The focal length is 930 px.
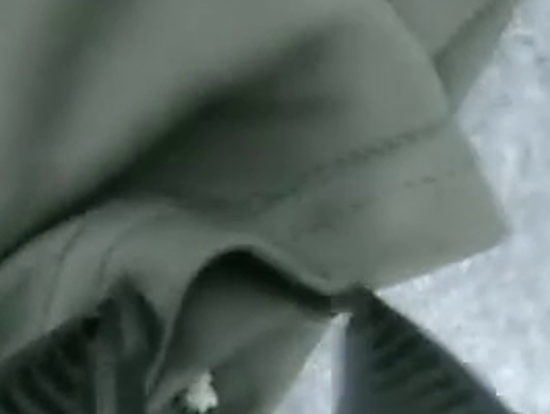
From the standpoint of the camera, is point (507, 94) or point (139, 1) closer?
point (139, 1)

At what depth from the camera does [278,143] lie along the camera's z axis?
12.1 centimetres

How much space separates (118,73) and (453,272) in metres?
0.059

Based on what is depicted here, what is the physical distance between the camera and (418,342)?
0.115m

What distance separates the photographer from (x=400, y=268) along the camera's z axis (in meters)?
0.127

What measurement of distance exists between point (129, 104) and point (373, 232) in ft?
0.119

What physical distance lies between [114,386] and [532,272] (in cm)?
6.4

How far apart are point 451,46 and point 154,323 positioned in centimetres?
5.2

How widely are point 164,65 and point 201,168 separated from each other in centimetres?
1.6

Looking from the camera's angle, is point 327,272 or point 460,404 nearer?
point 460,404

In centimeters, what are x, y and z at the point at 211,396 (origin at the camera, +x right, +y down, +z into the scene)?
(-0.9, 2.7, 13.2)

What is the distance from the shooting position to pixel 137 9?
0.112 meters

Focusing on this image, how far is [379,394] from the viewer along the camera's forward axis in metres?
0.108

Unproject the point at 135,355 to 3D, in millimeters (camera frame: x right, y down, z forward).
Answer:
(-18, 19, 120)

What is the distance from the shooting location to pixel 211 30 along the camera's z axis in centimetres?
11.3

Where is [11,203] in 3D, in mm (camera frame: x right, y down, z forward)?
(-35, 0, 120)

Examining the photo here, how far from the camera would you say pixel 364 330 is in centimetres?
11.8

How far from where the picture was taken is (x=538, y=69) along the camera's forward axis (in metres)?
0.131

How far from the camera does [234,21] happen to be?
112 mm

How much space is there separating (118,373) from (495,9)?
6.7cm
